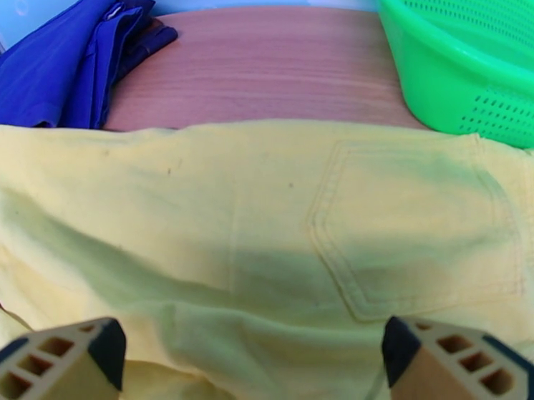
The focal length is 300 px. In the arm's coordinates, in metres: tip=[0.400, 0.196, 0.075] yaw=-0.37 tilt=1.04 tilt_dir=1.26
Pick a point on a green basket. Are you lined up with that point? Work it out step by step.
Green basket: pixel (457, 21)
Going straight down, the gripper lands at: (271, 344)
Error right in the picture: about 0.254 m
Error up in the picture: about 0.309 m
Picture right, in the arm's axes = (cos(yaw), sin(yaw)) = (cos(-0.37), sin(-0.37)) = (0.932, -0.362)
Picture up, in the arm's axes = (-sin(yaw), cos(yaw)) = (0.362, 0.932)
Move = error right * picture right + error up * picture up = 0.254 * (0.932, -0.362) + 0.309 * (0.362, 0.932) = (0.349, 0.196) m
Goal = tip + move = (0.400, 0.196) + (0.349, 0.196) = (0.749, 0.392) m
Length of the move = sqrt(0.349^2 + 0.196^2) = 0.400 m
Lined up (within 0.02 m)? 0.400 >= 0.02, so no
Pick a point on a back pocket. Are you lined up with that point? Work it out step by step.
Back pocket: pixel (413, 227)
Going straight down, the gripper lands at: (271, 344)
Error right in the picture: about 0.085 m
Error up in the picture: about 0.058 m
Picture right, in the arm's axes = (cos(yaw), sin(yaw)) = (cos(-0.37), sin(-0.37)) = (0.932, -0.362)
Picture up, in the arm's axes = (-sin(yaw), cos(yaw)) = (0.362, 0.932)
Move = error right * picture right + error up * picture up = 0.085 * (0.932, -0.362) + 0.058 * (0.362, 0.932) = (0.100, 0.023) m
Goal = tip + move = (0.400, 0.196) + (0.100, 0.023) = (0.500, 0.219) m
Length of the move = sqrt(0.100^2 + 0.023^2) = 0.103 m
Lined up (within 0.02 m)? 0.103 >= 0.02, so no
